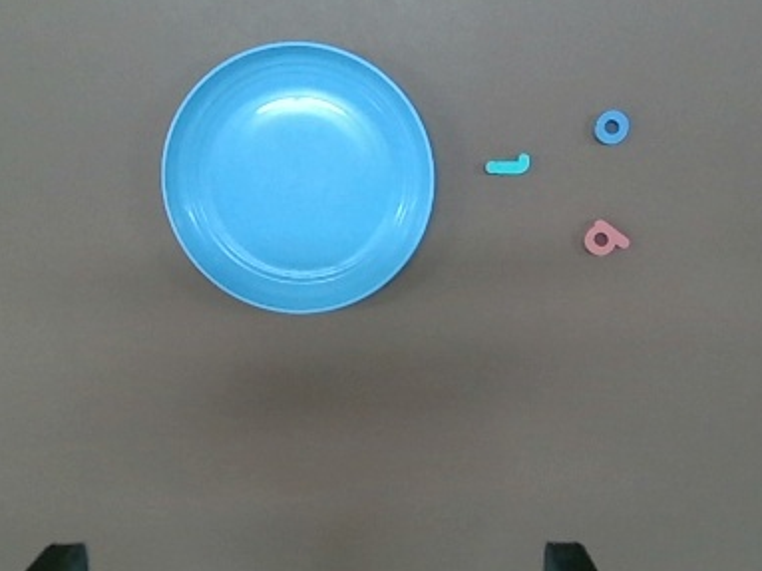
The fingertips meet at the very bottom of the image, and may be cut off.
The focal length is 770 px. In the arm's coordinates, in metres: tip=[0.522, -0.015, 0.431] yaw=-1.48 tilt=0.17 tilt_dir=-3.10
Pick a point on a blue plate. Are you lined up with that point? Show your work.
Blue plate: pixel (301, 205)
Spot straight below the gripper: (358, 201)
Gap right in the image ≈ -0.043 m
Gap up in the image ≈ -0.003 m
Image right, in the arm's axes = (cos(yaw), sin(yaw)) = (cos(-1.48), sin(-1.48)) = (0.091, -0.996)
Image up, in the arm's axes = (-sin(yaw), cos(yaw)) = (0.996, 0.091)
Move = gap right × image right + gap up × image up = -0.043 × (0.091, -0.996) + (-0.003) × (0.996, 0.091) = (-0.007, 0.043) m
New position = tip + move = (0.522, -0.015) + (-0.007, 0.043) = (0.515, 0.028) m
Length of the move = √((-0.007)² + 0.043²) = 0.044 m
Lined up (within 0.02 m)? 0.044 ≥ 0.02, so no
